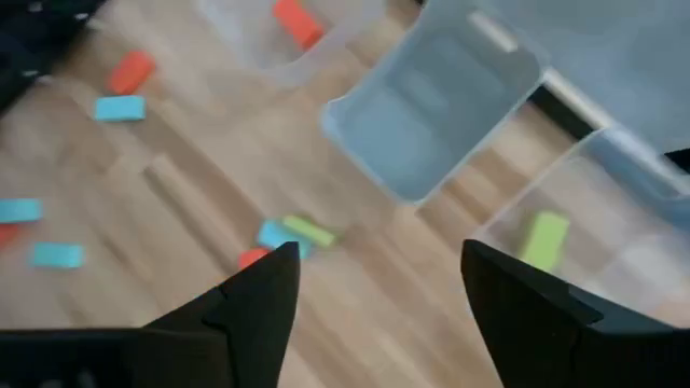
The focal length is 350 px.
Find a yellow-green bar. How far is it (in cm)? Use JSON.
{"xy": [295, 222], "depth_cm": 41.9}
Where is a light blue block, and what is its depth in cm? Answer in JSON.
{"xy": [123, 108], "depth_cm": 46.7}
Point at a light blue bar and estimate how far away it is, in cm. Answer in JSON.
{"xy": [19, 209], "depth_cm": 46.6}
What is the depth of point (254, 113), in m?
0.452
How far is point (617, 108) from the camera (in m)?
1.189
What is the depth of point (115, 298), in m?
0.459
